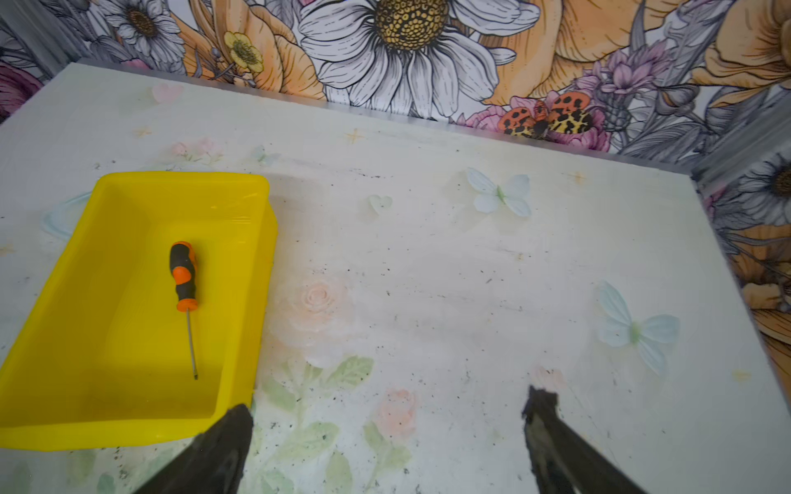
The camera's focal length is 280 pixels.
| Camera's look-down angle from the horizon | 61° |
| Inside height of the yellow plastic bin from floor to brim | 7.2 centimeters |
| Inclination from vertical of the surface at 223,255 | 89° |
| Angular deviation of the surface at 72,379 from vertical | 3° |
